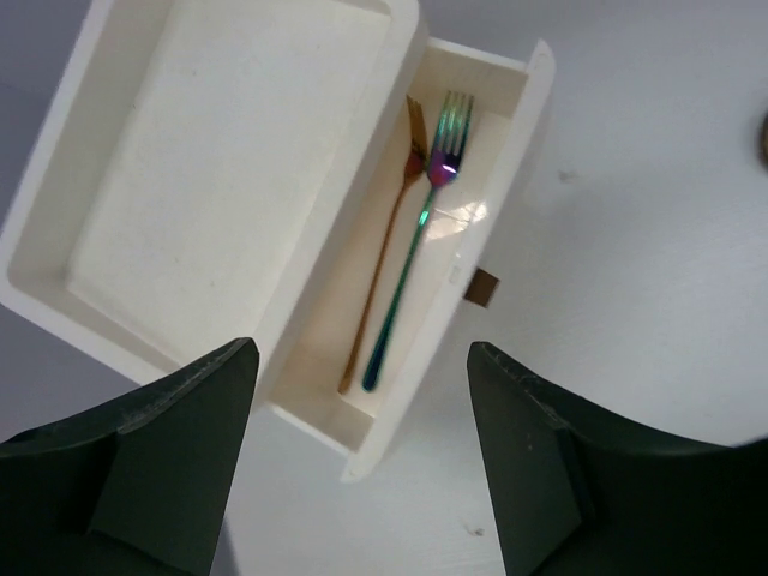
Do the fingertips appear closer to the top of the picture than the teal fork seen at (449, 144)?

No

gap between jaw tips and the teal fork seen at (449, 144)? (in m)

About 0.205 meters

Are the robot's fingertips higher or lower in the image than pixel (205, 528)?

Higher

